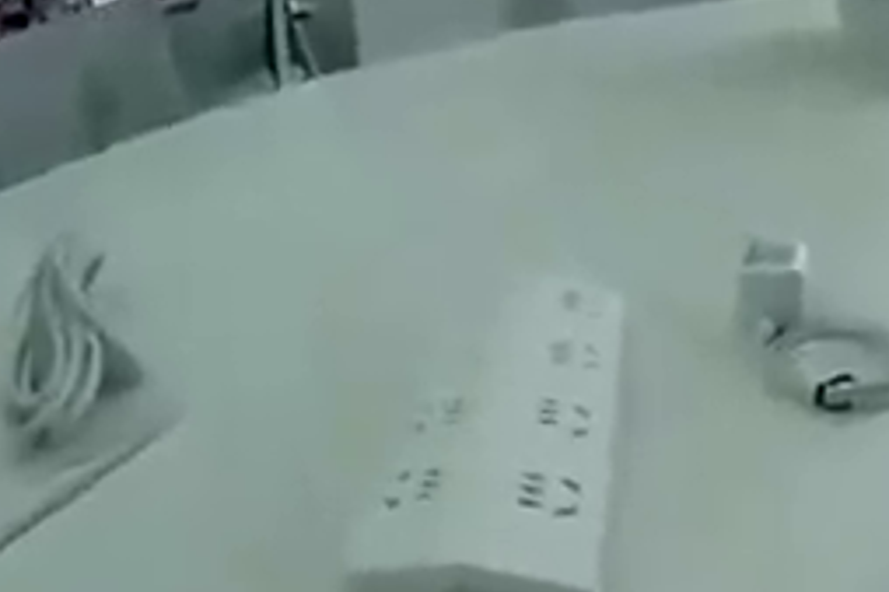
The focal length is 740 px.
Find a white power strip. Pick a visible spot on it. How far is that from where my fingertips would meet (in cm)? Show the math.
Where the fingertips would meet: at (521, 590), depth ≈ 12.4 cm
White power strip: at (484, 523), depth ≈ 25.6 cm
Ahead = object depth - fingertip depth = 25.6 - 12.4 = 13.2 cm
Right of the fingertips ≈ -1.6 cm
Down from the fingertips ≈ 2.7 cm
Distance = sqrt(ahead^2 + right^2 + down^2) = sqrt(13.2^2 + (-1.6)^2 + 2.7^2) = 13.6 cm
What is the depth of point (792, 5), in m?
1.359
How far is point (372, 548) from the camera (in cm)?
25.5
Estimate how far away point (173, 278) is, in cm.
53.1
